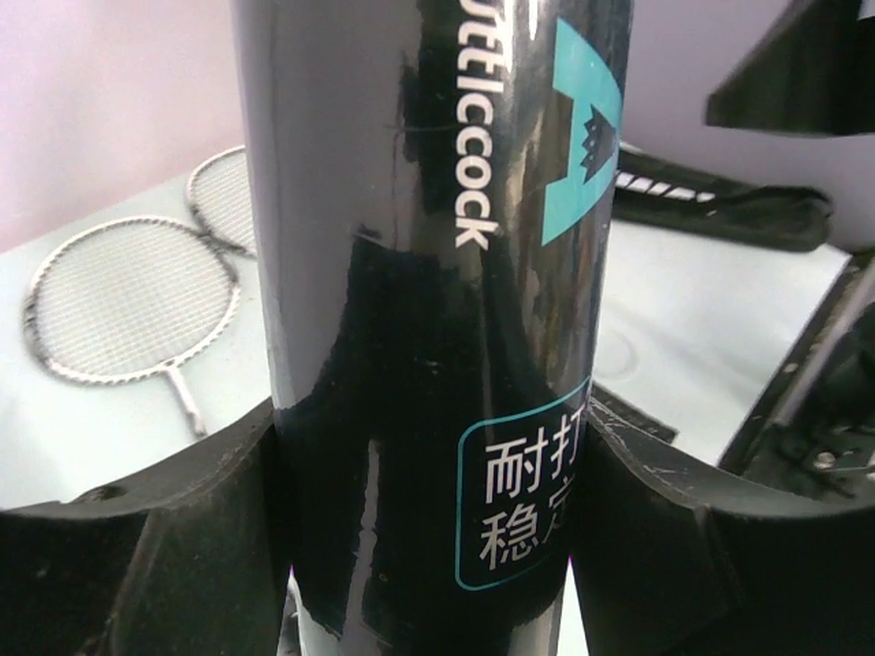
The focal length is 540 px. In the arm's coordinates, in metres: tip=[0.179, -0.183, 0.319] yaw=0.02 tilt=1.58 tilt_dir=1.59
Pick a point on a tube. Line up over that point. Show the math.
Tube: at (438, 274)
Spot straight below the gripper: (416, 628)
Gap right in the image ≈ -0.004 m
Gap up in the image ≈ -0.027 m, ignoring height (the point only appears above the landing spot because of the viewpoint)
Image right, in the arm's axes = (cos(yaw), sin(yaw)) = (cos(0.02), sin(0.02)) = (1.000, 0.020)
Image up, in the arm's axes = (-sin(yaw), cos(yaw)) = (-0.020, 1.000)
Move = gap right × image right + gap up × image up = -0.004 × (1.000, 0.020) + (-0.027) × (-0.020, 1.000) = (-0.003, -0.027) m
Goal = tip + move = (0.179, -0.183) + (-0.003, -0.027) = (0.176, -0.210) m
Distance to move = √((-0.003)² + (-0.027)²) = 0.027 m
Already lined up (within 0.02 m)? 0.027 ≥ 0.02, so no
